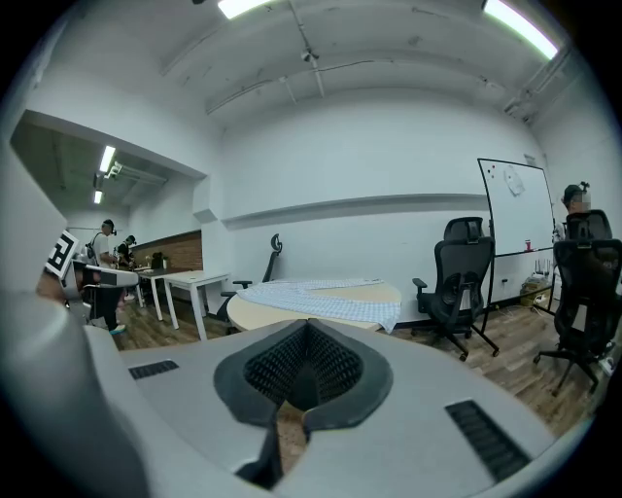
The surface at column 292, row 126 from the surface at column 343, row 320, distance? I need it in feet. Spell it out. Seven feet
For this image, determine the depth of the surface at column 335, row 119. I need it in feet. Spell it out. Five feet
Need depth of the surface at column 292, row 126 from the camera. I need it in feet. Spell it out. Five feet
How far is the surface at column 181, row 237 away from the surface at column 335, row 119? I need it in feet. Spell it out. Eleven feet
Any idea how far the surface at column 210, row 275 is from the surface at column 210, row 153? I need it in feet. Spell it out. Six feet
